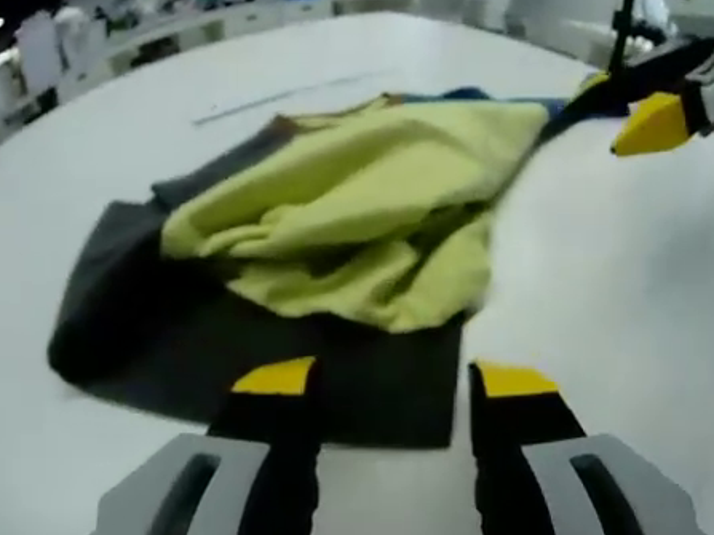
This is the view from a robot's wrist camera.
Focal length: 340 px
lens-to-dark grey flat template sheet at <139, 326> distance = 15.0 cm.
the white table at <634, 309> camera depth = 14.0 cm.
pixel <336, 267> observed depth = 16.5 cm.
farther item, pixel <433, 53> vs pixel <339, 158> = Pixel <433, 53>.
